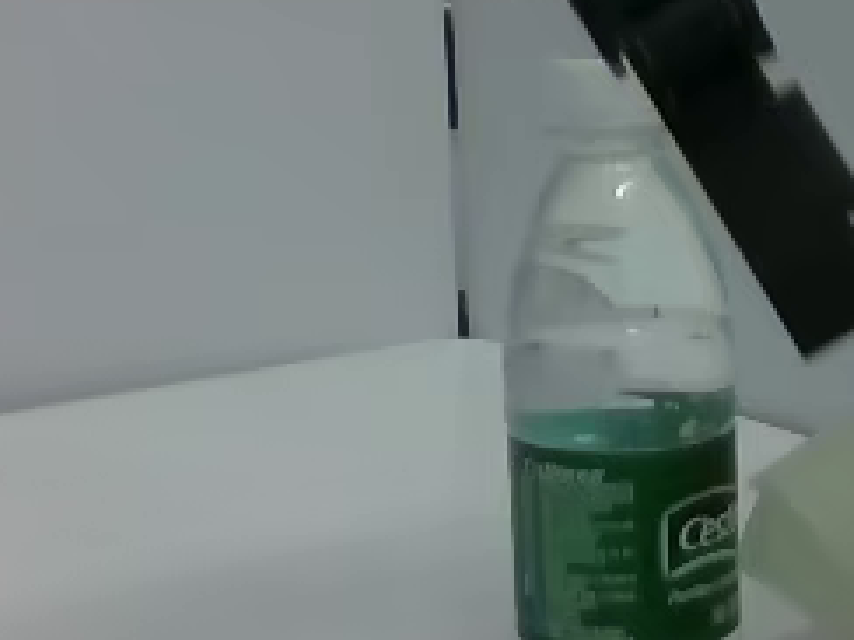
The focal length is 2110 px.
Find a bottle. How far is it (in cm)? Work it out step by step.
Location: (617, 354)
Opposite edges: (507, 416), (734, 405)
Span in pixels = √((734 - 507)² + (416 - 405)²) = 227 px
Real span ≈ 5.8 cm
Depth = focal length · real span / span in pixels = 2110 · 5.8 / 227 = 53.9 cm
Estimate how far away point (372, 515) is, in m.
0.759
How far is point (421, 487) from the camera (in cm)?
79.2
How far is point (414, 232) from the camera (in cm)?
103.6
